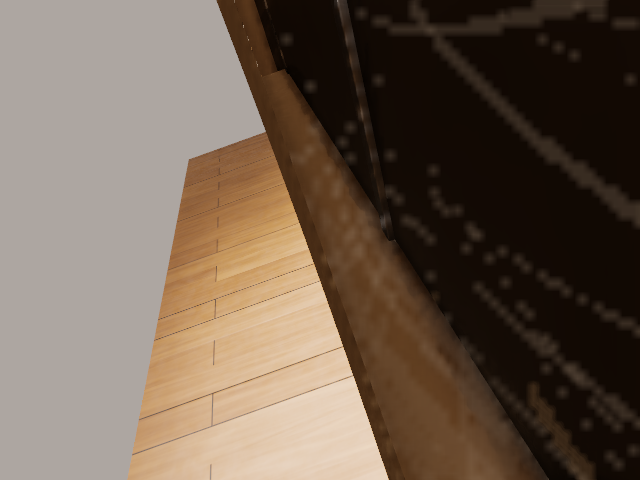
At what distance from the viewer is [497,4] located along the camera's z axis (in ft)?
0.45

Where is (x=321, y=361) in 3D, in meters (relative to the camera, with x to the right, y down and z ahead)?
(0.006, 0.454, 1.418)

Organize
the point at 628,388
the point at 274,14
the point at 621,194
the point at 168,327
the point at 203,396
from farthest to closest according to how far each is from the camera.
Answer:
the point at 168,327 > the point at 203,396 > the point at 274,14 > the point at 628,388 > the point at 621,194

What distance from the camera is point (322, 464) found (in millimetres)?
1140

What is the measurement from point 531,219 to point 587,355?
0.06 metres

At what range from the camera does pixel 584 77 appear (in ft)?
0.37

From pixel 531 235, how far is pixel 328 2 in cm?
33.3

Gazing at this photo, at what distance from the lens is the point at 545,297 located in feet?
0.58

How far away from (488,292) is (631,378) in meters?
0.10

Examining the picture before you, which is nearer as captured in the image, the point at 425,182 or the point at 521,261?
the point at 521,261

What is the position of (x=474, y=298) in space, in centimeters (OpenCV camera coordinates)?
(11.0, 4.2, 27.0)

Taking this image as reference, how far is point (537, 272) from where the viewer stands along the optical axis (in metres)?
0.17

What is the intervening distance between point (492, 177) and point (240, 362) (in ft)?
4.88

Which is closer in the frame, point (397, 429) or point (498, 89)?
point (498, 89)

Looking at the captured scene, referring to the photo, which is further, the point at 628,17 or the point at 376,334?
the point at 376,334

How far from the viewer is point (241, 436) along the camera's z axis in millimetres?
1279

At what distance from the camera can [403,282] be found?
0.42 m

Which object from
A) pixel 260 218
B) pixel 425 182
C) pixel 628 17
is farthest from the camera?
pixel 260 218

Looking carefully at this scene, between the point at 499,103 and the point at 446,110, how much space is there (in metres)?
0.05

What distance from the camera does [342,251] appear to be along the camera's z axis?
19.29 inches

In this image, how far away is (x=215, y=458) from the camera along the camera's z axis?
1.25 m

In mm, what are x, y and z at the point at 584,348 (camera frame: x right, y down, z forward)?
(111, 46, 160)

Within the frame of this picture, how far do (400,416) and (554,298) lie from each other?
0.19 meters
